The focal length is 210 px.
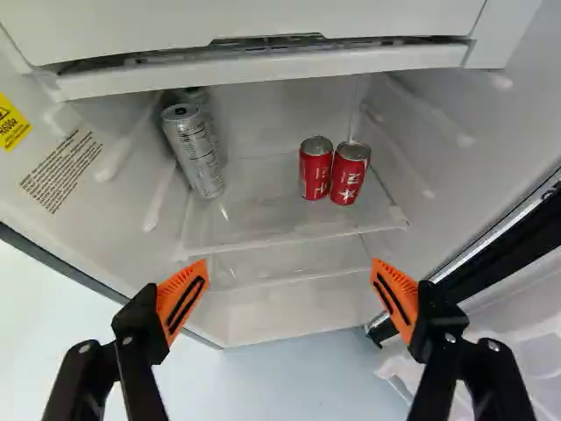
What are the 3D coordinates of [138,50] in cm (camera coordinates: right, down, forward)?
(-10.1, -11.3, 13.7)

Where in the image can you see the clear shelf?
(271, 221)

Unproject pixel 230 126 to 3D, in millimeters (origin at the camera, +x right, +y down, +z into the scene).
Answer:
(-125, -199, 452)

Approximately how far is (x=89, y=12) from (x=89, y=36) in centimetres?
1.4

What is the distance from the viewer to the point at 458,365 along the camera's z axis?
0.094 m

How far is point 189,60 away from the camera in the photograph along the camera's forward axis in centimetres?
15.0

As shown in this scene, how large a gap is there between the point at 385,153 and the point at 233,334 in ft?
1.902

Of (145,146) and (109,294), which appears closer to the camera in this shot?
(109,294)

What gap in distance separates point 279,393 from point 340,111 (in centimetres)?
70.9

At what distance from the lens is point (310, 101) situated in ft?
1.469

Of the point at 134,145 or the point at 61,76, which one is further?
the point at 134,145

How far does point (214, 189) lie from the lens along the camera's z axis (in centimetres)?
39.9

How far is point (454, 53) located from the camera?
17.2 cm

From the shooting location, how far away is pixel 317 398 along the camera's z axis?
1.731 ft

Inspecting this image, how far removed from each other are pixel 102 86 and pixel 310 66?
0.522 feet

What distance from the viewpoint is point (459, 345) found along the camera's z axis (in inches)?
4.06

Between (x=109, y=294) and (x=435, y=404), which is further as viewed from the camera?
(x=109, y=294)

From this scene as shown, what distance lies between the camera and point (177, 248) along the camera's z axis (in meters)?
0.327
